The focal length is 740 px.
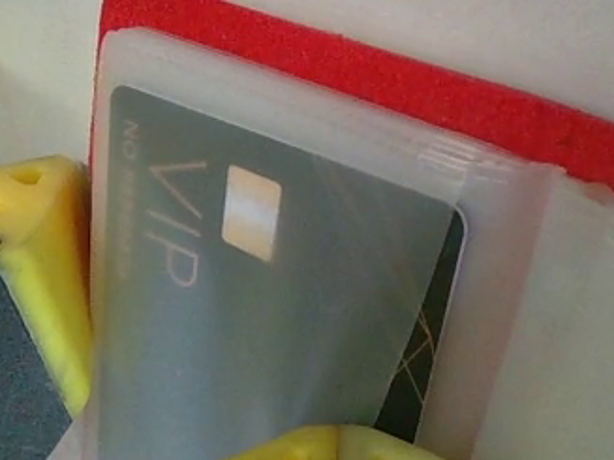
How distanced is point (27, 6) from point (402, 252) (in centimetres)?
8.7

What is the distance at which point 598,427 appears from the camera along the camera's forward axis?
0.078 metres

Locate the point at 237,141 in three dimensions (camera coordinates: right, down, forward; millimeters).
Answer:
(-9, -11, 93)

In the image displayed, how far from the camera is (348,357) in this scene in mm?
91

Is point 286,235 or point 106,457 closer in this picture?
point 286,235

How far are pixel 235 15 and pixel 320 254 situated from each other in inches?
1.34

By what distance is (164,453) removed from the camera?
0.376 feet

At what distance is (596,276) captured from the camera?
0.244ft

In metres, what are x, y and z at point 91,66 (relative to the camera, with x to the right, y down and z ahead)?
(-0.036, -0.027, 0.123)

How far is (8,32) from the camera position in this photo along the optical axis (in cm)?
13.6

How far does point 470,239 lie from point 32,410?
0.069m

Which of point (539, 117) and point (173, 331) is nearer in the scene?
point (539, 117)

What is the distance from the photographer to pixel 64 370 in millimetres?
111

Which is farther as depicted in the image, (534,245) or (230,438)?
(230,438)

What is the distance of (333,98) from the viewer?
0.285 feet

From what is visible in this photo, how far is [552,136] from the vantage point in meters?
0.074

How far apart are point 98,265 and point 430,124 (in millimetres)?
57

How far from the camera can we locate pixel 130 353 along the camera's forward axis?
0.371ft

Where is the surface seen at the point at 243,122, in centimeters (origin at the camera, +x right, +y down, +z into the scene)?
(-0.8, -1.3, 9.2)

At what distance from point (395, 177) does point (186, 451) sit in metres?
0.056
